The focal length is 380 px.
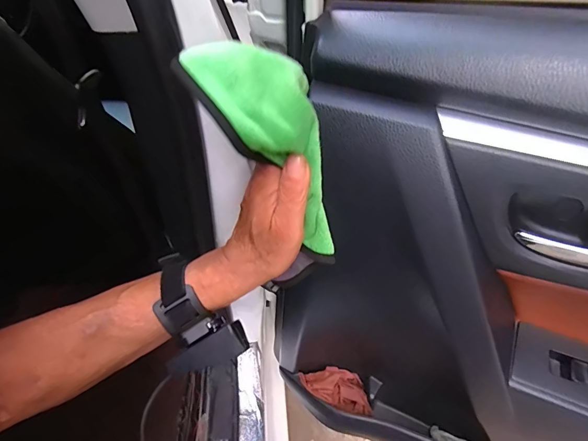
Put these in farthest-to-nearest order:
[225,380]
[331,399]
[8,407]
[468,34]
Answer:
1. [225,380]
2. [331,399]
3. [8,407]
4. [468,34]

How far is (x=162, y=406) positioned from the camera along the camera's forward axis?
694 mm

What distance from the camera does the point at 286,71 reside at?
0.257 meters

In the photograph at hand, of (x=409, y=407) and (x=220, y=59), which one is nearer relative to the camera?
(x=220, y=59)

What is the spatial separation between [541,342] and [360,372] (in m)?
0.297

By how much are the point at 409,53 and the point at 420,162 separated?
0.076 m

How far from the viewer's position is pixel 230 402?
26.40 inches

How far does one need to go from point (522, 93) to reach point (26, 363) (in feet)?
1.291

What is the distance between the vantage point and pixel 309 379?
22.49 inches

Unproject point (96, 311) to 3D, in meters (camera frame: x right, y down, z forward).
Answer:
(-0.159, 0.073, 0.306)

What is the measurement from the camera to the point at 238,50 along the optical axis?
25.5 cm

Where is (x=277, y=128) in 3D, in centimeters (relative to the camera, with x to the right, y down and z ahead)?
(-1.1, -6.3, 25.7)

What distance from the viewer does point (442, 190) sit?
27.1 centimetres

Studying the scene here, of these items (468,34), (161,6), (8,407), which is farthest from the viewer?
(161,6)

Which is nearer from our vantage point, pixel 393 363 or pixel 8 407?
pixel 8 407

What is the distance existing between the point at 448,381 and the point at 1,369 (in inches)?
22.38

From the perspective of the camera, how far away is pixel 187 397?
2.509ft

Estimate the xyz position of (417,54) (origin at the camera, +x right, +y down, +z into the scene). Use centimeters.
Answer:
(8.4, -11.4, 25.8)

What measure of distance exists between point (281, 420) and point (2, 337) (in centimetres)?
56.9

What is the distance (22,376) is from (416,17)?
1.263ft

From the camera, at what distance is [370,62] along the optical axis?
266 millimetres

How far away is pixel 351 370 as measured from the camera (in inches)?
23.64

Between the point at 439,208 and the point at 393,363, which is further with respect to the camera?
the point at 393,363
